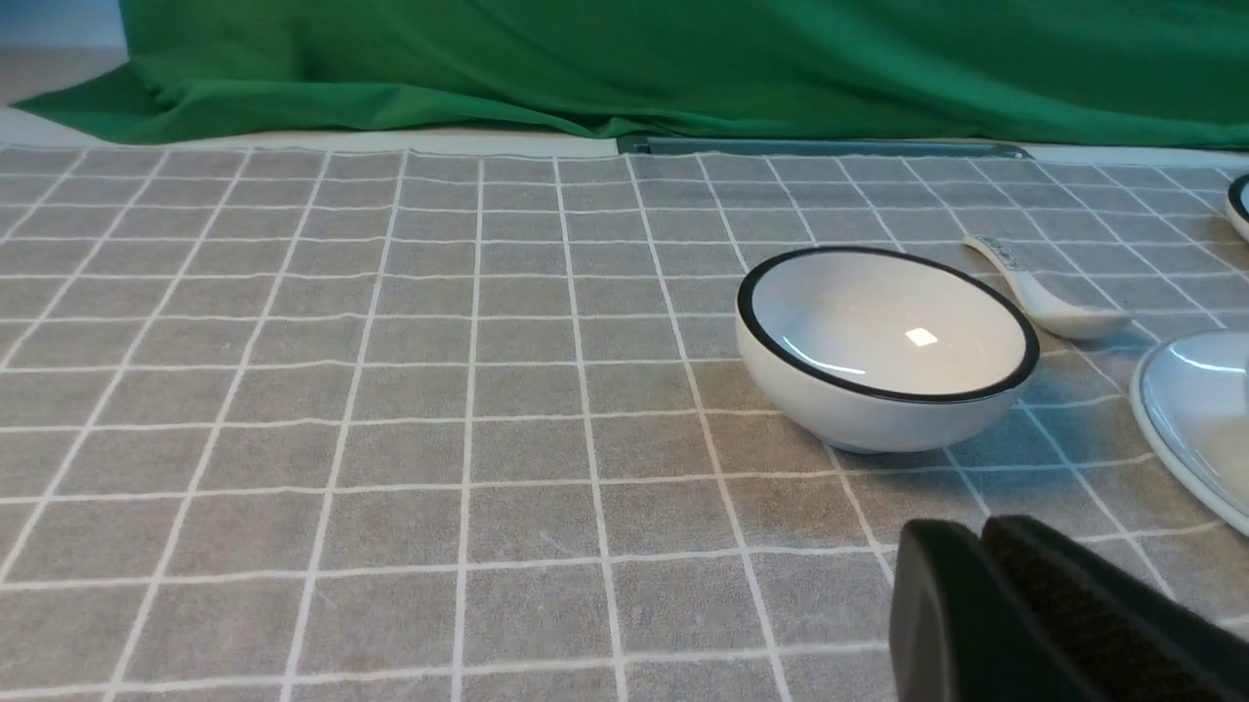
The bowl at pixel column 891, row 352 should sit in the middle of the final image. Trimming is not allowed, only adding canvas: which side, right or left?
right
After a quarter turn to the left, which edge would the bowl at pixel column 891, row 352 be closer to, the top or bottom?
top
